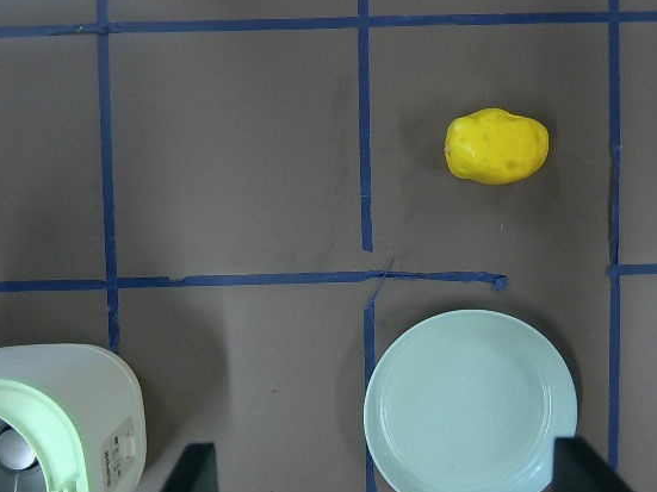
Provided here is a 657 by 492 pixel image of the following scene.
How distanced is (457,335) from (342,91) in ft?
0.83

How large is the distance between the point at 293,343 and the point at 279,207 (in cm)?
13.1

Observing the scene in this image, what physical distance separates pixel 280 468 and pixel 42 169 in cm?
36.5

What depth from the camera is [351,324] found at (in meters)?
0.53

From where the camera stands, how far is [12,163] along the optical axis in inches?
20.76

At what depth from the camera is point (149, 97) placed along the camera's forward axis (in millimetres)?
521

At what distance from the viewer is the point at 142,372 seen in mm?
535

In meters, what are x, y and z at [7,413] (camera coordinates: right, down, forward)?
(-0.208, 0.109, 0.362)

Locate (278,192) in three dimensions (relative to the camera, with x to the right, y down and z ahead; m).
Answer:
(-0.047, -0.051, 0.523)

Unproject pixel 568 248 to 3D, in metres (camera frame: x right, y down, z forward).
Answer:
(0.229, 0.002, 0.520)

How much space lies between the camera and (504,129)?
46.3cm

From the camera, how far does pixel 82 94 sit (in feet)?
1.71

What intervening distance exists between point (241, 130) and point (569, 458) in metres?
0.44

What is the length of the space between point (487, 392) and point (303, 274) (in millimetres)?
208

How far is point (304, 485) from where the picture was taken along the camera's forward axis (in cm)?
53.7

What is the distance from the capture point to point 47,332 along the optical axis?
1.756 ft

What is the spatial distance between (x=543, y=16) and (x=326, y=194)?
0.26 meters

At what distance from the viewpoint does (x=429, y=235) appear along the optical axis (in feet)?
1.71
